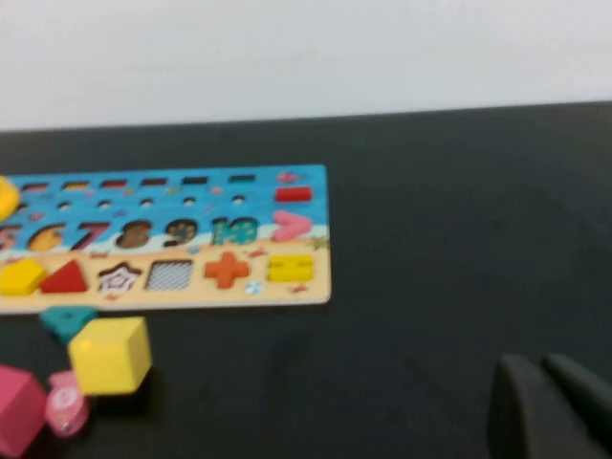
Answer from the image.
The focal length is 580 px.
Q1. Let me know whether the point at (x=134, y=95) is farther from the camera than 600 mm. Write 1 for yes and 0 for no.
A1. 0

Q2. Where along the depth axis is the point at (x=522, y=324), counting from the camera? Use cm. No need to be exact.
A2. around 23 cm

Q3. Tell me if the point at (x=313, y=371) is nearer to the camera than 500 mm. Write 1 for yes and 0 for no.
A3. 1

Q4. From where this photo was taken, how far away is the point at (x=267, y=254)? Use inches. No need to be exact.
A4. around 11 in

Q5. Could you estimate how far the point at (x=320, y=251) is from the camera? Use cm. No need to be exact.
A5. around 27 cm

